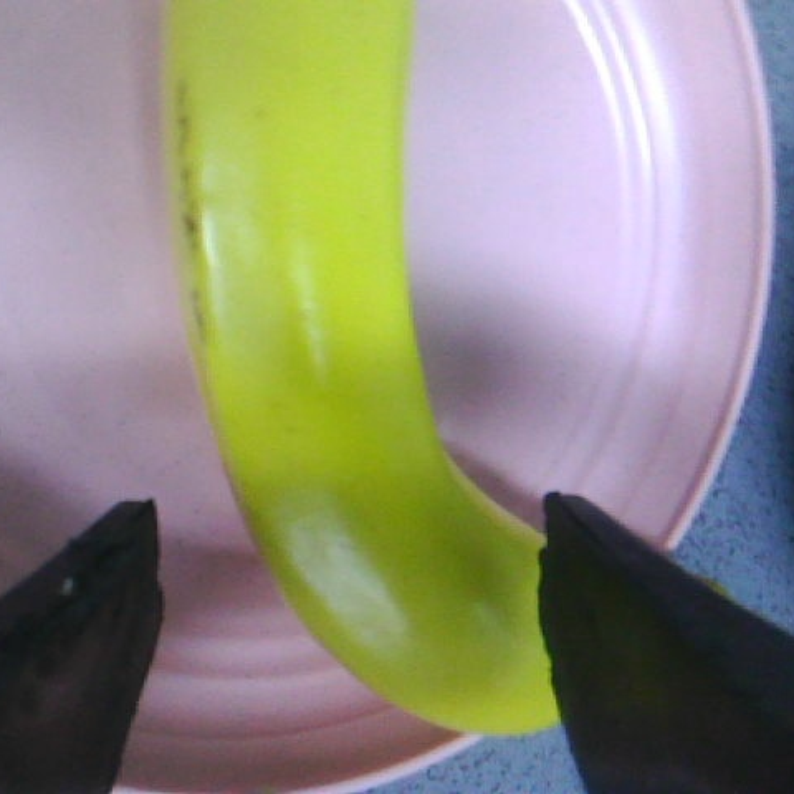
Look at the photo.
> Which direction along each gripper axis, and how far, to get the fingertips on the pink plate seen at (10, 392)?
5.4 cm left / 2.1 cm up / 2.5 cm forward
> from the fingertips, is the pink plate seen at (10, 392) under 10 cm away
Yes
